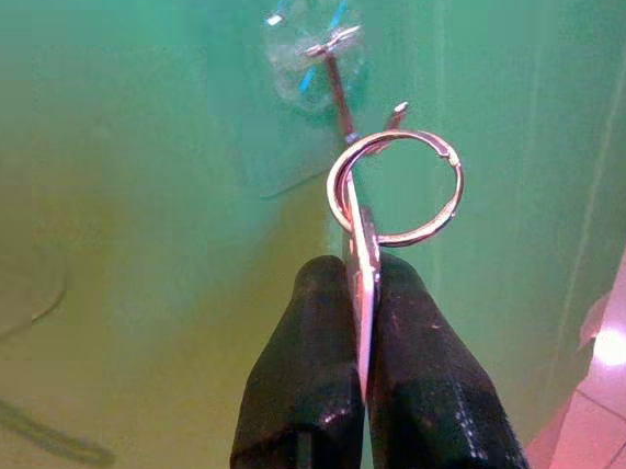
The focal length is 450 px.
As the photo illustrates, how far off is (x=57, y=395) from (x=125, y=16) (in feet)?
0.245

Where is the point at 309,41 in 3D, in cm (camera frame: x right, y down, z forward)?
(-0.1, -4.1, 9.4)

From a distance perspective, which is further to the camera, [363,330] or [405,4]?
[405,4]

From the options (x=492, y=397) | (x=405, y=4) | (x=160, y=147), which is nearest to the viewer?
(x=492, y=397)

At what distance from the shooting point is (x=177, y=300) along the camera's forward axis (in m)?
0.098

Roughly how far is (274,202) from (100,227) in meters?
0.037

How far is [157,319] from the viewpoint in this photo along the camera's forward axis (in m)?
0.097

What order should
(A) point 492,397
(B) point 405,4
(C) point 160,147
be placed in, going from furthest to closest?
(B) point 405,4 > (C) point 160,147 > (A) point 492,397

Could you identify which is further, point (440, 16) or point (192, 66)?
point (440, 16)

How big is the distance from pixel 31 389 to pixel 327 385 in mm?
65

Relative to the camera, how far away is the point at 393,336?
6.8cm

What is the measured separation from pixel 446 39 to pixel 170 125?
78 mm

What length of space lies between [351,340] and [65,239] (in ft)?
0.179

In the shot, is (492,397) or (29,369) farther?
(29,369)

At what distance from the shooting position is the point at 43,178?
75 mm

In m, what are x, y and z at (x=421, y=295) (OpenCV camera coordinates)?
(0.018, 0.010, 0.076)

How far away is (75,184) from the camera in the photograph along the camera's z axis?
78 millimetres

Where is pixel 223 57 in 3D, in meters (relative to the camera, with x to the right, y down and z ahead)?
(-0.017, -0.034, 0.085)

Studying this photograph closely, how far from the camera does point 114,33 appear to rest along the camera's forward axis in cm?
7.2

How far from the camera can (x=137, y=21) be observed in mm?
73

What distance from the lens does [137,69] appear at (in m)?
0.076

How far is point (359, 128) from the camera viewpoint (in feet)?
0.363

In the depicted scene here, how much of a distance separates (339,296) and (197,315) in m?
0.038
